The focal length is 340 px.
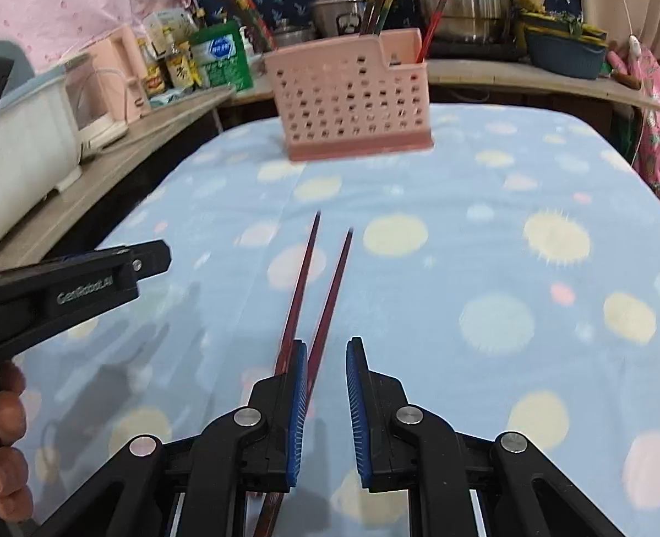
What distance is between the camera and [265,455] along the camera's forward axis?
0.225ft

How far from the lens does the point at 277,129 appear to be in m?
0.55

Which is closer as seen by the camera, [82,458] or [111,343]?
[82,458]

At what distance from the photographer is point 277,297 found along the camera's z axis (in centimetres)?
24.8

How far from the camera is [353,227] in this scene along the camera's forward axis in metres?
0.29

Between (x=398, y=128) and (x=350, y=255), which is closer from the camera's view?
(x=350, y=255)

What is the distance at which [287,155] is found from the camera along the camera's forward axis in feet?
1.46

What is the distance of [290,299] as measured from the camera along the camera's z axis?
0.24 meters

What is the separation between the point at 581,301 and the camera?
0.612ft

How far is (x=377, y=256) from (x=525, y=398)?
150 millimetres

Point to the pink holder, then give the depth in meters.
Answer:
(351, 101), 0.360 meters

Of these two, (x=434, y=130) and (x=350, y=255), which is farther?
(x=434, y=130)

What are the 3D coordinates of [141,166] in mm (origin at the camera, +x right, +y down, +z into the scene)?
(-316, -170, 492)

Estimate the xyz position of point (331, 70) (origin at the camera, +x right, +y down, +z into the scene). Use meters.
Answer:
(0.002, -0.220, 0.337)

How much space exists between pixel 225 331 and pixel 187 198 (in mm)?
246

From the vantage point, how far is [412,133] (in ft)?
1.25

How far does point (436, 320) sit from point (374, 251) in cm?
8.0

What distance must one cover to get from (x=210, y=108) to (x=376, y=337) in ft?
1.98
